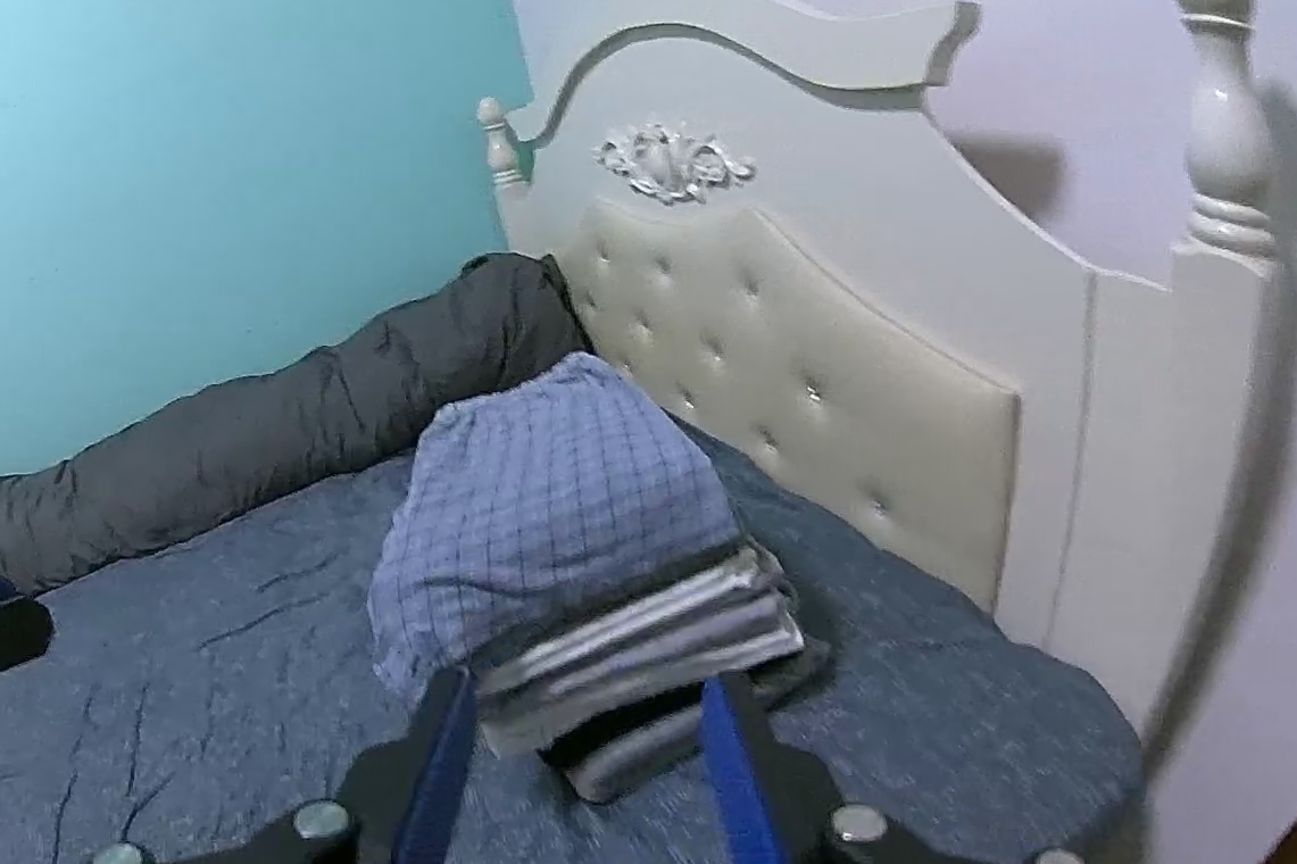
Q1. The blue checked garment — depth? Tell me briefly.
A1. 0.461 m, roughly.

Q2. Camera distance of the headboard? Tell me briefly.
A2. The depth is 0.666 m.

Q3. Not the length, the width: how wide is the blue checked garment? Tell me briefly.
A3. Best guess: 0.235 m.

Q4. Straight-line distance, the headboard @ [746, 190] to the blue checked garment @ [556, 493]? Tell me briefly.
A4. Around 0.425 m.

